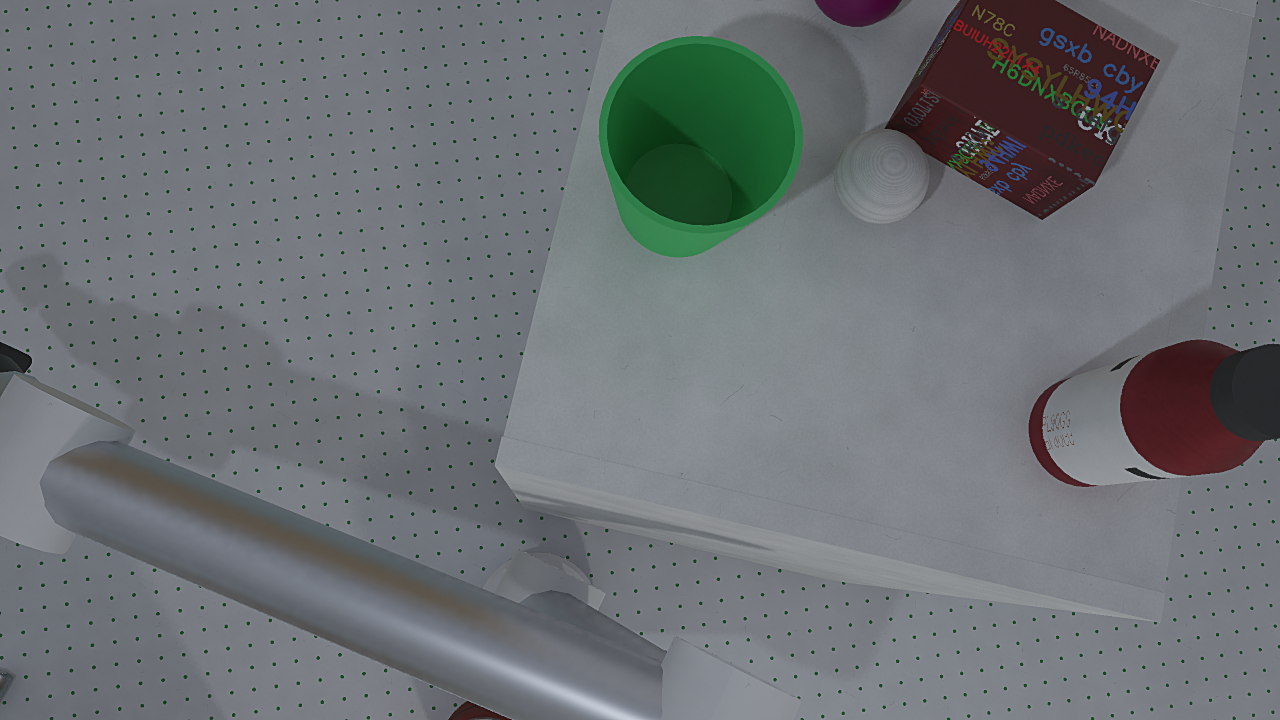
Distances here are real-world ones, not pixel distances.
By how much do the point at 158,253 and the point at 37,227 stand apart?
0.110m

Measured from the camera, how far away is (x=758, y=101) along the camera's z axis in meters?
0.468

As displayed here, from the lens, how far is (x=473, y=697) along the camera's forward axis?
2.263 feet

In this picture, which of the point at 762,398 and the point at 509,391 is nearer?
the point at 762,398

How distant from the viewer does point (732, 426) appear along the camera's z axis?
514 mm

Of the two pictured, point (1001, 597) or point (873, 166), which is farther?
point (1001, 597)

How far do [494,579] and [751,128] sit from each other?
0.652 metres

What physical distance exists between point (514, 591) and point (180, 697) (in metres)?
0.333

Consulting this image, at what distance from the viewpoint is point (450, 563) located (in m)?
1.080

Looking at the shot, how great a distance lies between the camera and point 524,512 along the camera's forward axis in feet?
3.583

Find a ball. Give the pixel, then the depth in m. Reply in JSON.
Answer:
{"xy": [881, 176], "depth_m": 0.495}

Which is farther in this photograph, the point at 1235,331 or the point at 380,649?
the point at 1235,331

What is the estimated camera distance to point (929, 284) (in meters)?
0.529

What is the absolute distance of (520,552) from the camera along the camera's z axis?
38.02 inches

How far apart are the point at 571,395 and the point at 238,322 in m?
0.679

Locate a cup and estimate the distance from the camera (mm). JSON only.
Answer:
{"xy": [697, 142], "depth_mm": 523}

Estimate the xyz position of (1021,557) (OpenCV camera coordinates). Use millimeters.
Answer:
(162, 84, 514)

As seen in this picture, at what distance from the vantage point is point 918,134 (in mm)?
525

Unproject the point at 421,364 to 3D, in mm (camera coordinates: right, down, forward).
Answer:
(-199, 4, 1105)
